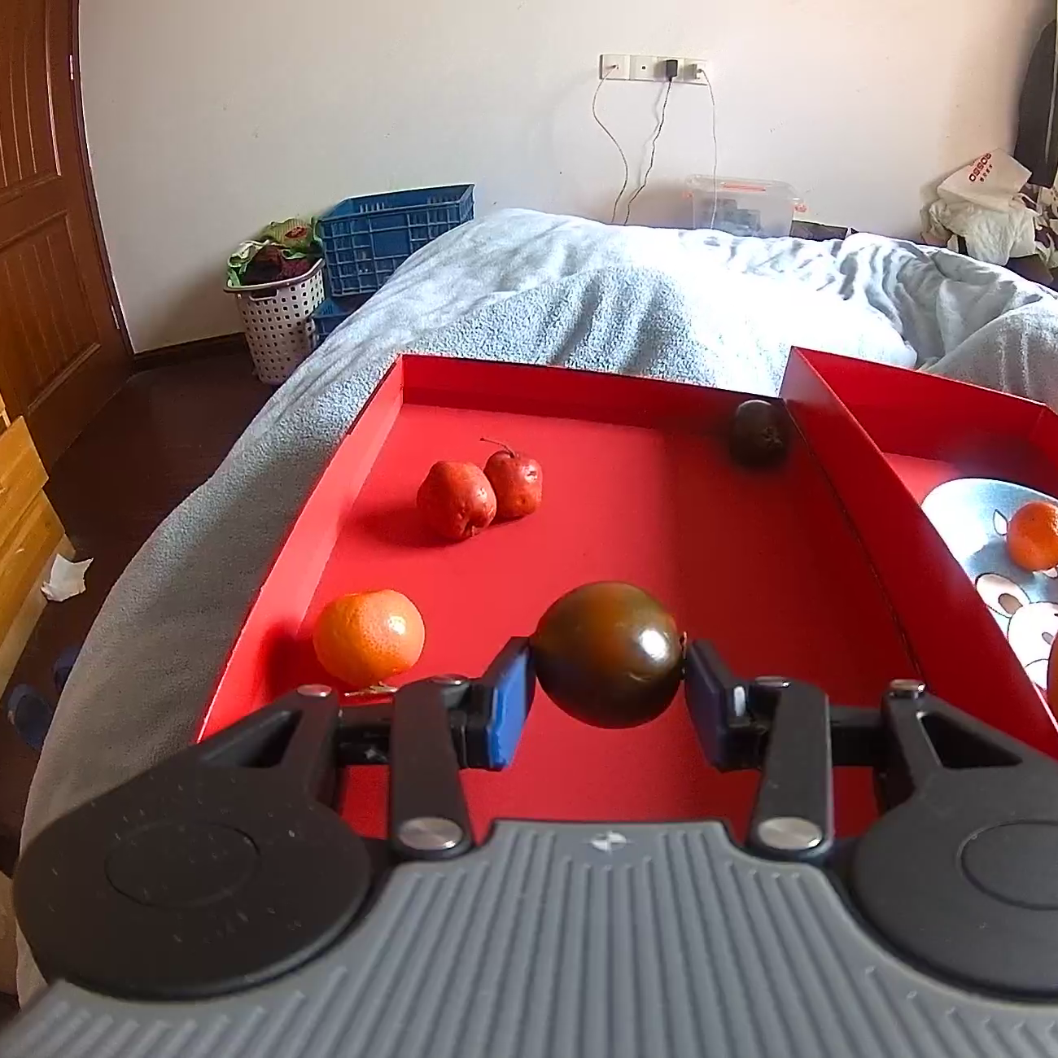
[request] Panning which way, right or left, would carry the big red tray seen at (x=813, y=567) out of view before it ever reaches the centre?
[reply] left
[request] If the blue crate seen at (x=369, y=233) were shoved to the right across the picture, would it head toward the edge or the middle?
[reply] the middle
